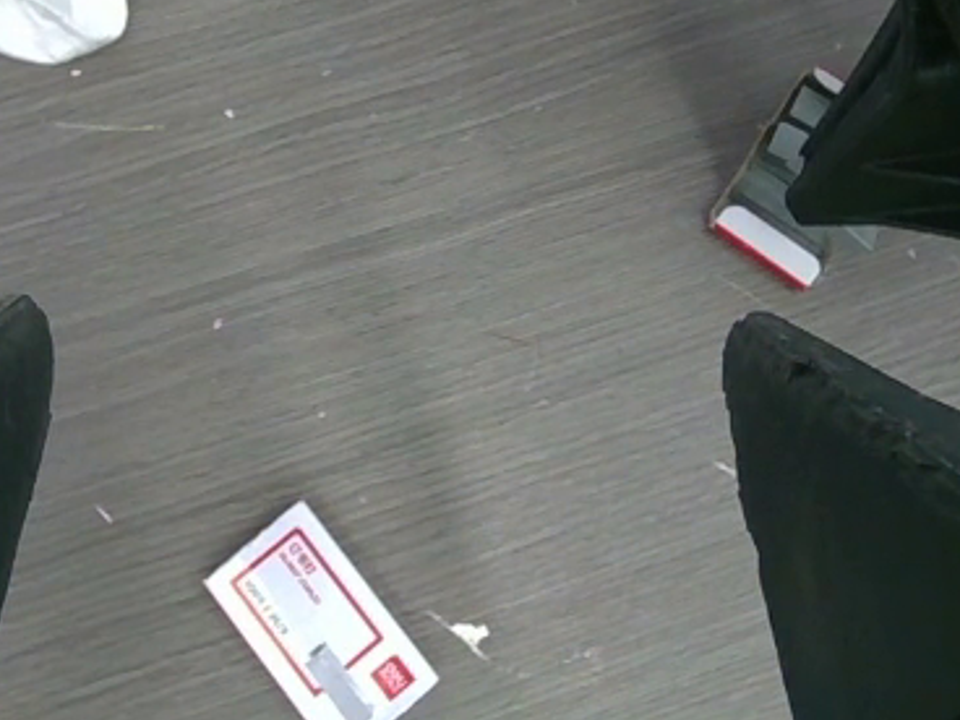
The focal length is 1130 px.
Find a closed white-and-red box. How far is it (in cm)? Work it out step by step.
Position in the image: (324, 627)
Opposite edges: (269, 672), (372, 593)
Size in the image = √((372 − 269)² + (672 − 593)²) = 130 px
Actual size ≈ 3.8 cm
Distance = focal length × actual size ÷ size in the image = 1130 × 3.8 ÷ 130 = 33.0 cm
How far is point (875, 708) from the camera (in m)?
0.101
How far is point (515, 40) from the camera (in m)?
0.400
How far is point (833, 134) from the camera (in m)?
0.322
